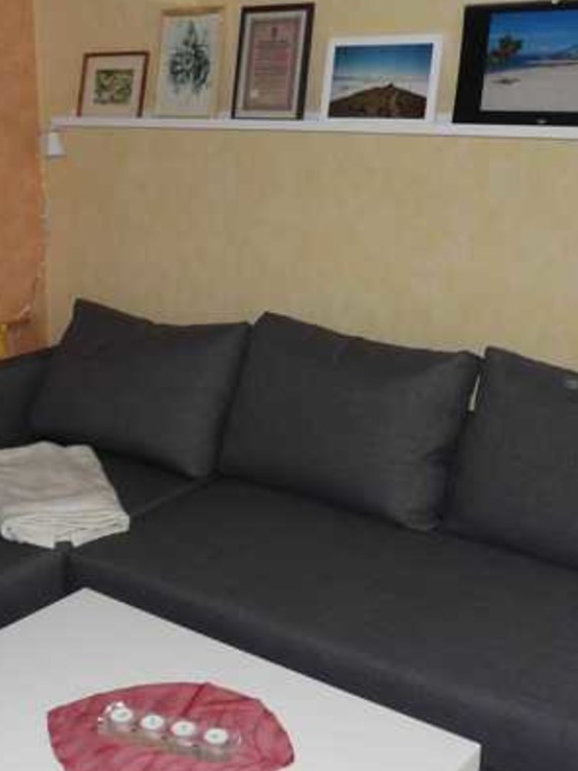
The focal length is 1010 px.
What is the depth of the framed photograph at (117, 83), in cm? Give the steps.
Opposite edges: (79, 82), (146, 82)
Real span: about 21.2 cm
Span in pixels = 146 - 79 = 67 px
Distance from the camera = focal length * real span / span in pixels = 1010 * 21.2 / 67 = 319.6 cm
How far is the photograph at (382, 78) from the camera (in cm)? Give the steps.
Opposite edges: (323, 78), (438, 78)
Real span: about 29.8 cm
Span in pixels = 438 - 323 = 115 px
Distance from the camera = focal length * real span / span in pixels = 1010 * 29.8 / 115 = 261.7 cm
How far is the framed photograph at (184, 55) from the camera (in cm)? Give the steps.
Opposite edges: (192, 7), (183, 118)
Real span: about 32.9 cm
Span in pixels = sqrt((192 - 183)^2 + (118 - 7)^2) = 111 px
Distance from the camera = focal length * real span / span in pixels = 1010 * 32.9 / 111 = 299.4 cm
